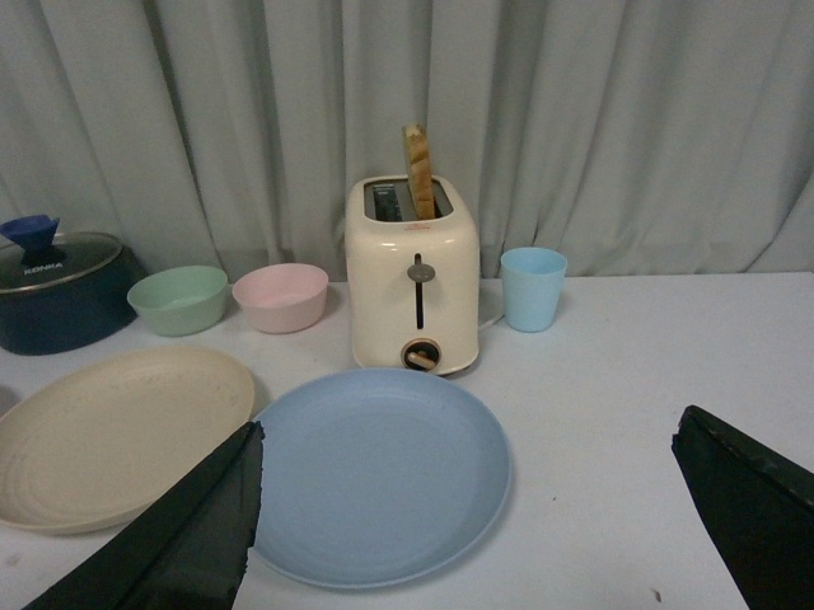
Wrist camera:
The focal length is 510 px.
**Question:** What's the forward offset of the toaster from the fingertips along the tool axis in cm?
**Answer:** Along the gripper's pointing direction, the toaster lies ahead of the fingertips by 32.7 centimetres.

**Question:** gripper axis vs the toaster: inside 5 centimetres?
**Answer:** nope

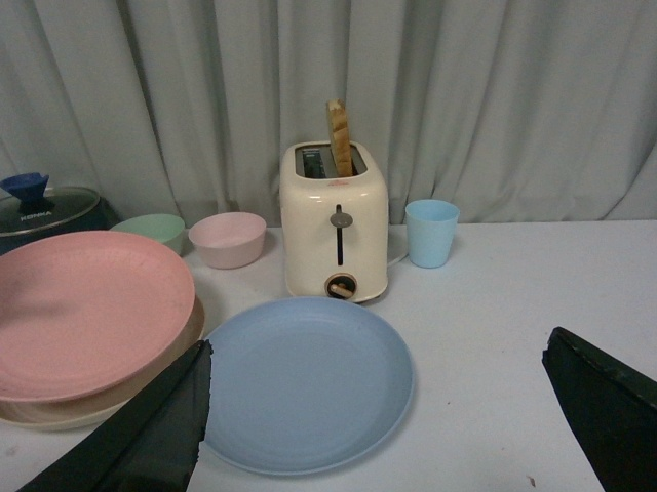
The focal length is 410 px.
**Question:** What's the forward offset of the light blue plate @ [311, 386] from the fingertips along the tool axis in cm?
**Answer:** Along the gripper's pointing direction, the light blue plate @ [311, 386] lies ahead of the fingertips by 21.1 centimetres.

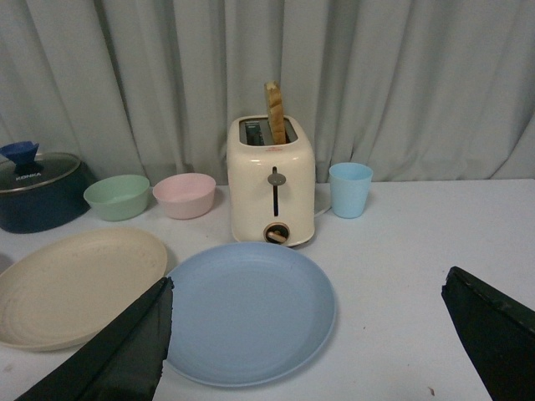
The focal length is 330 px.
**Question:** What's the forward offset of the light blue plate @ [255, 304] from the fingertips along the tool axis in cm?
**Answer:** Along the gripper's pointing direction, the light blue plate lies ahead of the fingertips by 23.0 centimetres.

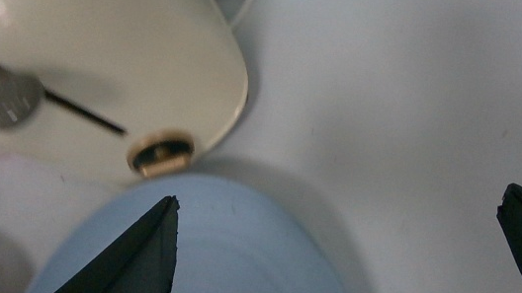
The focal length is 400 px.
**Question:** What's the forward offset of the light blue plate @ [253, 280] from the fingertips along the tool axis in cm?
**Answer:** Along the gripper's pointing direction, the light blue plate lies ahead of the fingertips by 6.9 centimetres.

